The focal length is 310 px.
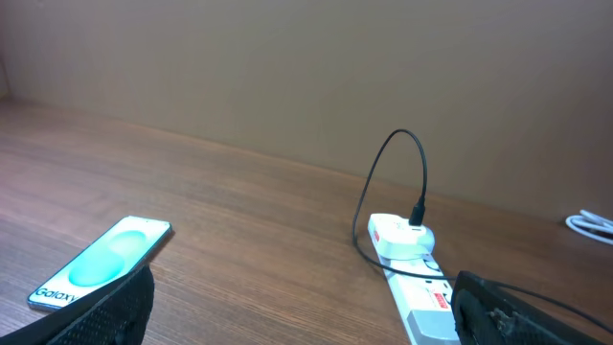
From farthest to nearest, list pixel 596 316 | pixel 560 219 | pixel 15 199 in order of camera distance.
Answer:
pixel 560 219 → pixel 15 199 → pixel 596 316

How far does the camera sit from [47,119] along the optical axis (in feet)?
2.34

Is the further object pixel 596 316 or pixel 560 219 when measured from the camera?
pixel 560 219

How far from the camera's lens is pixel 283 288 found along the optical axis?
340mm

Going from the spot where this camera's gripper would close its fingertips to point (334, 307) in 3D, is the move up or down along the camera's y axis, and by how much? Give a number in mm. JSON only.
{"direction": "down", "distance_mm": 107}

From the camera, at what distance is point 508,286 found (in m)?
0.39

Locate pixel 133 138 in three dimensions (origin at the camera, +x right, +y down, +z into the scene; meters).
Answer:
(-0.367, -0.072, 0.668)

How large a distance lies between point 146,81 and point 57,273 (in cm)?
50.9

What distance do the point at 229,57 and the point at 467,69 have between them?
0.44 m

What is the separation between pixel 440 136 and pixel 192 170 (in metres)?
0.46

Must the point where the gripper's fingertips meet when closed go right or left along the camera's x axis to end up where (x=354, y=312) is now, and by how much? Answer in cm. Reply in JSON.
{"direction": "right", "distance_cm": 5.4}

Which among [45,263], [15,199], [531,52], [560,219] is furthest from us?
[560,219]

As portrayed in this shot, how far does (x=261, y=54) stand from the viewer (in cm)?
60.3

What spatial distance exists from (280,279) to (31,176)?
439 millimetres

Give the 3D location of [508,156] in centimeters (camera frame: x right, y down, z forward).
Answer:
(36.0, -2.6, 54.2)

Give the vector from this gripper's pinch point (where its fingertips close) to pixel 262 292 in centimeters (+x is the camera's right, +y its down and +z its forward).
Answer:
(-4.3, 9.4, 23.6)

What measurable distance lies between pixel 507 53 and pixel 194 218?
541mm

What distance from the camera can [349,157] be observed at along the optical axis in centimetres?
62.9

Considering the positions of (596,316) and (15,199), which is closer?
(596,316)

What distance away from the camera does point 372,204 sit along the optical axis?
53.2 cm

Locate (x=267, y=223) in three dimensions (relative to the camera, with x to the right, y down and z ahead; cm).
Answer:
(-5.1, 7.5, 44.7)

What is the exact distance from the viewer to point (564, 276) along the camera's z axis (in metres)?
0.41

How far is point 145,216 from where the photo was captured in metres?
0.43

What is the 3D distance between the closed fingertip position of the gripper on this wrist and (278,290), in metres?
0.26

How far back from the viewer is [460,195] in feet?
1.95

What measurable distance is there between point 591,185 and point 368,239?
1.345 ft

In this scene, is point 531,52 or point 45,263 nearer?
point 45,263
